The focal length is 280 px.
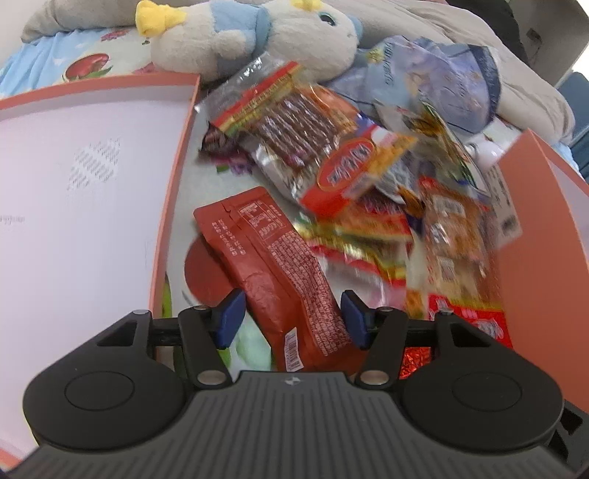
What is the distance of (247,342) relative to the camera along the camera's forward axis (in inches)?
6.19

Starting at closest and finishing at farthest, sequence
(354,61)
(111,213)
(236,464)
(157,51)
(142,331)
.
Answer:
(236,464), (142,331), (111,213), (157,51), (354,61)

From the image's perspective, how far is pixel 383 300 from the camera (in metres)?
0.179

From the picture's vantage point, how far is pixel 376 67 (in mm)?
262

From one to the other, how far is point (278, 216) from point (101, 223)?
0.431 feet

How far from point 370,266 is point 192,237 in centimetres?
12.5

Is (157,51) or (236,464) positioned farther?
(157,51)

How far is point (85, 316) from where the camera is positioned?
0.134m

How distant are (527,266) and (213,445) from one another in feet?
0.852

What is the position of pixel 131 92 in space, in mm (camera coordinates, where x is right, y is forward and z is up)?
(-165, 217, 140)

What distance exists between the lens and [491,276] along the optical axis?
0.206m

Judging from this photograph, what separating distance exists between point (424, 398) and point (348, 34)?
1.047ft

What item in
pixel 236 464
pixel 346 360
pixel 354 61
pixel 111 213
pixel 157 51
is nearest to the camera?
pixel 236 464

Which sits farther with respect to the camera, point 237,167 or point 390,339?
point 237,167

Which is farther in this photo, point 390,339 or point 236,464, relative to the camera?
point 390,339

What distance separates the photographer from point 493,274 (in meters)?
0.209

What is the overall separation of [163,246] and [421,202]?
0.660 feet

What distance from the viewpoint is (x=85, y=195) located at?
17.1 cm

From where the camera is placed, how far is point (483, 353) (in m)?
0.061

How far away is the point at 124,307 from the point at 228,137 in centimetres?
14.8

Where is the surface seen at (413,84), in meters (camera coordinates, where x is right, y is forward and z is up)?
(0.148, 0.284, 0.181)

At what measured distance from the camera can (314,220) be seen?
19.1 centimetres

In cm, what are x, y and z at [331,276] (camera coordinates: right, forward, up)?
(2.5, 18.2, -3.0)
